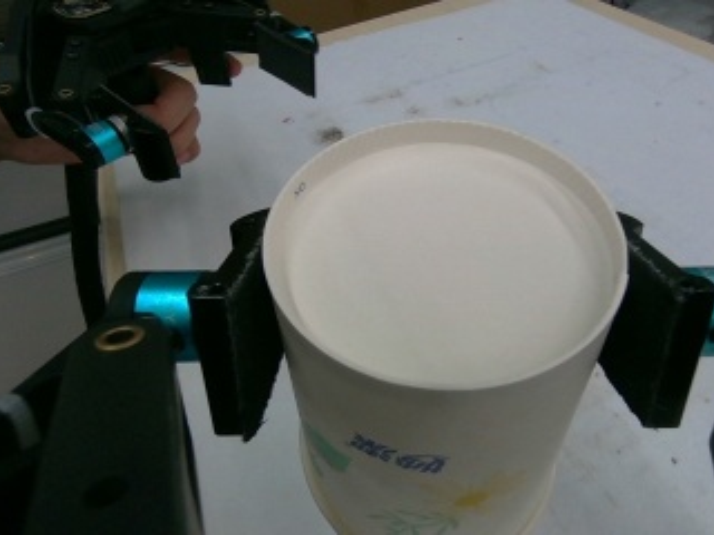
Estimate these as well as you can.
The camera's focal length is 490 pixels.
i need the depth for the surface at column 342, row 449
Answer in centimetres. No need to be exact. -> About 9 centimetres
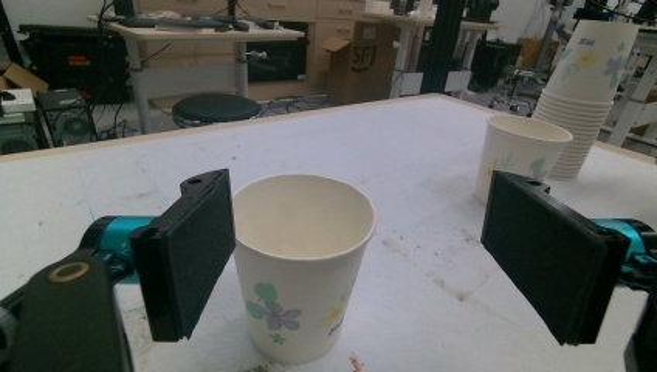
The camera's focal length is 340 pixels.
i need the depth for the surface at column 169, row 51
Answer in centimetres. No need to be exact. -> About 192 centimetres
